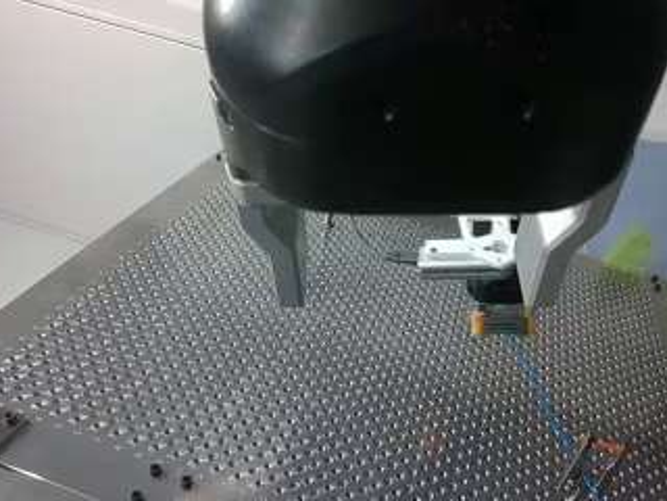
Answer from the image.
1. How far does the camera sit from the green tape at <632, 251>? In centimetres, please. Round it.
106 cm
